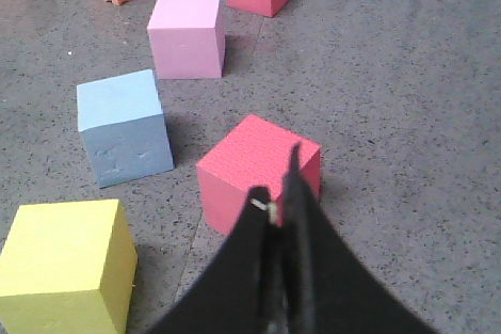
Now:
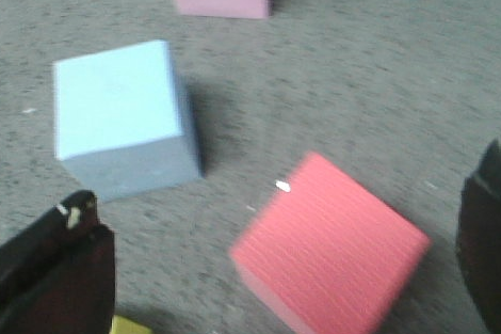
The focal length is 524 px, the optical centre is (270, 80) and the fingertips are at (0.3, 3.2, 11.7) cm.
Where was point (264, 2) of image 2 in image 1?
[220, 65]
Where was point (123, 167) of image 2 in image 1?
[120, 145]
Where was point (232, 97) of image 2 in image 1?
[196, 122]
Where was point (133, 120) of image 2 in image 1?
[131, 108]
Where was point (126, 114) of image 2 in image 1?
[126, 106]
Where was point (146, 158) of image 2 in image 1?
[137, 136]
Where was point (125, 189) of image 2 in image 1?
[118, 173]
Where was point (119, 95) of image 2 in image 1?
[121, 97]
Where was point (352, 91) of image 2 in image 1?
[280, 113]
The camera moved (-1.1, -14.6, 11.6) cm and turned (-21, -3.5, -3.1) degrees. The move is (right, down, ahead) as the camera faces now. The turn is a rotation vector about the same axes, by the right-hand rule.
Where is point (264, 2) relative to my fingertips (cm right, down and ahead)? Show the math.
Same point in image 1: (220, 65)
Lens distortion: small
Corrected for the turn = (220, 65) rotated by (21, 3.5, 3.1) degrees = (256, -140)
Parallax in y = -140 - 2 = -142 px
Pixels from centre = -140 - 80 = -220 px
Depth = (focal length · move down - pixels from centre · move ahead) / parallax = (524 · (-14.6) - (-220) · 11.6) / (-142) = (-7650.4 - (-2552)) / (-142) = -5098.4 / (-142) = 35.9 cm
Right of the camera = (x - centre x) · depth / focal length = (264 - 270) · 35.9 / 524 = -0.4 cm
Down from the camera = (y - centre y) · depth / focal length = (2 - 80) · 35.9 / 524 = -5.3 cm
From the fingertips = (right, down, depth) - fingertips = (-0.4, -5.3, 35.9) - (0.3, 3.2, 11.7) = (-0.7, -8.5, 24.2) cm
If I closed now, would that point be between the fingertips? no
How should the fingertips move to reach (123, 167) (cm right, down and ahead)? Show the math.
Same point in image 1: (120, 145)
Lens distortion: small
Corrected for the turn = (120, 145) rotated by (21, 3.5, 3.1) degrees = (153, -57)
Parallax in y = -57 - 167 = -224 px
Pixels from centre = -57 - 80 = -137 px
Depth = (focal length · move down - pixels from centre · move ahead) / parallax = (524 · (-14.6) - (-137) · 11.6) / (-224) = (-7650.4 - (-1589.2)) / (-224) = -6061.2 / (-224) = 27.1 cm
Right of the camera = (x - centre x) · depth / focal length = (123 - 270) · 27.1 / 524 = -7.6 cm
Down from the camera = (y - centre y) · depth / focal length = (167 - 80) · 27.1 / 524 = 4.5 cm
From the fingertips = (right, down, depth) - fingertips = (-7.6, 4.5, 27.1) - (0.3, 3.2, 11.7) = (-7.9, 1.3, 15.4) cm
If I closed now, would that point be between the fingertips? no
